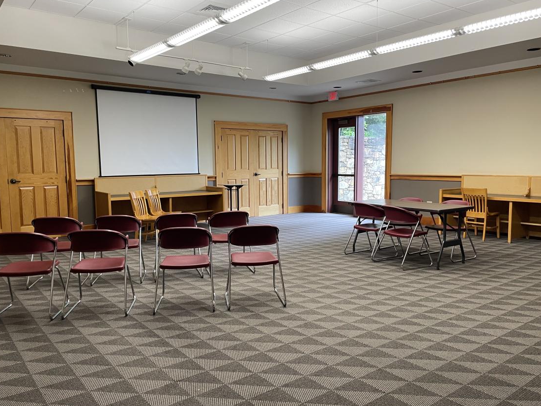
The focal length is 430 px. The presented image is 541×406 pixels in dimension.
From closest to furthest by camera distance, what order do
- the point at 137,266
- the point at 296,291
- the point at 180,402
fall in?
the point at 180,402, the point at 296,291, the point at 137,266

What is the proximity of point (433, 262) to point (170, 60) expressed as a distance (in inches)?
227

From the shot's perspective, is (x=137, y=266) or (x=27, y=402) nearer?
(x=27, y=402)

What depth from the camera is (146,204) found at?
327 inches

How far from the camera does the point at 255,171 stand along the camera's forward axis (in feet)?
37.5

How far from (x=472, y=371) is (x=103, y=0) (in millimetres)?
6432

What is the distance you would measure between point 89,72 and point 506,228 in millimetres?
8715

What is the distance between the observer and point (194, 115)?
10208 millimetres

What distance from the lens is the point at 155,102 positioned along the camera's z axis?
31.3ft

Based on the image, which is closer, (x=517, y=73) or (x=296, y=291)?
(x=296, y=291)

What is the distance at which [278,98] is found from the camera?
1169 centimetres

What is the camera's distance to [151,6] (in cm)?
642

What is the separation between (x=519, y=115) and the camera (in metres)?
8.13

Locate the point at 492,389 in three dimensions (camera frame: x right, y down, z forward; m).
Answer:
(1.36, 1.14, 2.63)

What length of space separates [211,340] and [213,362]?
1.27ft

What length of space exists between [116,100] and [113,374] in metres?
7.35

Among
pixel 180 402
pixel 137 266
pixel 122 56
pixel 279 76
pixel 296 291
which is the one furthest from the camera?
pixel 279 76

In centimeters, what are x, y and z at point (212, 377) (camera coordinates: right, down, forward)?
(-38, 114, 279)

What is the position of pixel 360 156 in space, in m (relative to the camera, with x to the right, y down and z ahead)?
(2.40, -1.23, 11.45)

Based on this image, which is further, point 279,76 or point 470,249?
point 279,76

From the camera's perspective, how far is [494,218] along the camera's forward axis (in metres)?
8.30

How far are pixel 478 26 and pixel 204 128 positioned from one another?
6.37m

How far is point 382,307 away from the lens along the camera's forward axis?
4165 mm
